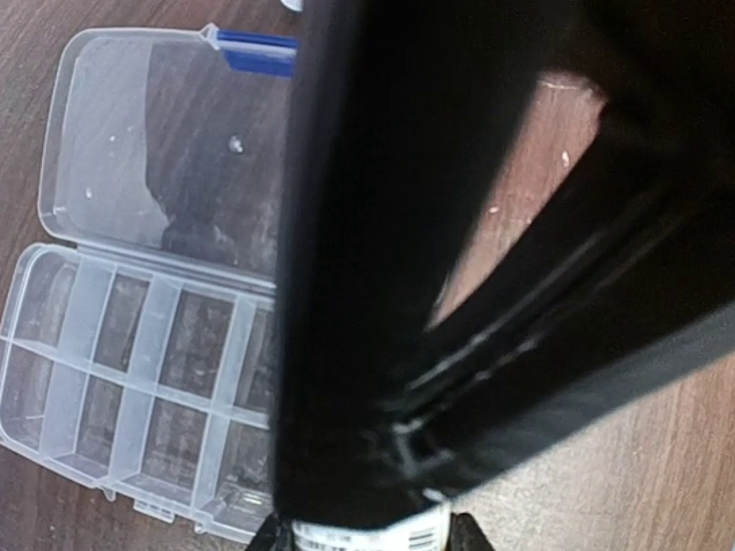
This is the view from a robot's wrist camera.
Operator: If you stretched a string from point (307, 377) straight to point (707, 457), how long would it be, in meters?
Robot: Approximately 0.167 m
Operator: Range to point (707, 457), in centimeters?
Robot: Approximately 12.4 cm
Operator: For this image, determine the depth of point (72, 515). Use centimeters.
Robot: Approximately 11.4 cm
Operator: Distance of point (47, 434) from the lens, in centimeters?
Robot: Approximately 11.9 cm
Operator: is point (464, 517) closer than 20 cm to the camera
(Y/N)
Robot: Y
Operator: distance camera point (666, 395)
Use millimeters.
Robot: Approximately 129 mm
